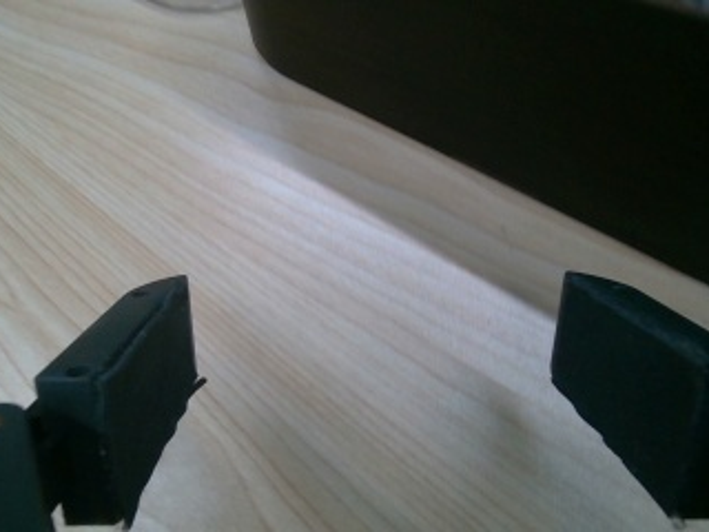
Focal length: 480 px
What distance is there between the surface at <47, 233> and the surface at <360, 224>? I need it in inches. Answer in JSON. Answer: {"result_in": 3.9}
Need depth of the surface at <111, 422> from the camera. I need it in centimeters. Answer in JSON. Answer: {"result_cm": 6.1}
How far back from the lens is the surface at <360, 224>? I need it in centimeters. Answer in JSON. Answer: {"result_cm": 14.4}
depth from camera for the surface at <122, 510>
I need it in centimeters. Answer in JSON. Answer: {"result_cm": 6.4}
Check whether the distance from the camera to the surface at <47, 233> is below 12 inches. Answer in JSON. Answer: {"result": true}
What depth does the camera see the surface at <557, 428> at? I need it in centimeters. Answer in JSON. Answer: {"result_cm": 11.3}
